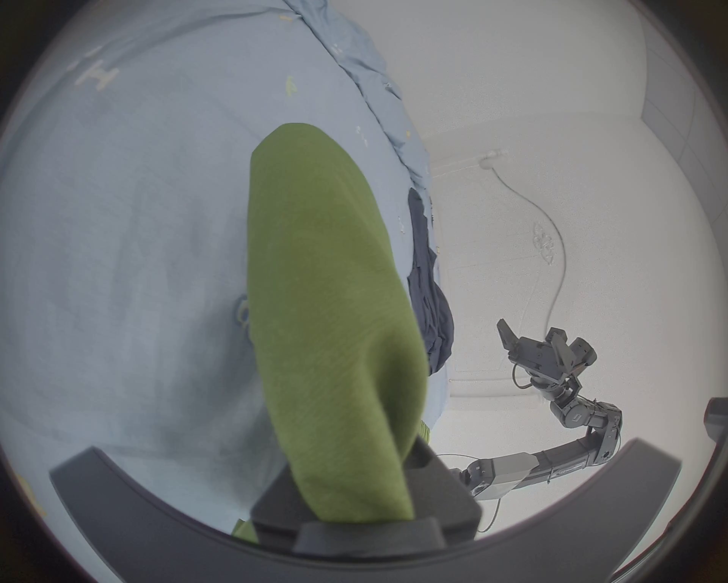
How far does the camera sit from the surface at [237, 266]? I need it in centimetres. Approximately 11.9 cm.
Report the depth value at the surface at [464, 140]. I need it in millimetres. Roughly 1176 mm.
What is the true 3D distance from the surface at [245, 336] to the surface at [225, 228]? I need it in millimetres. Estimated: 73 mm.
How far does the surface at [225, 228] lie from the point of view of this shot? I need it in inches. It's 4.4 in away.
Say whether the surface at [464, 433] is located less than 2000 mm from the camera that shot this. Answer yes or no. yes
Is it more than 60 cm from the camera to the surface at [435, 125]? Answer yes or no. yes
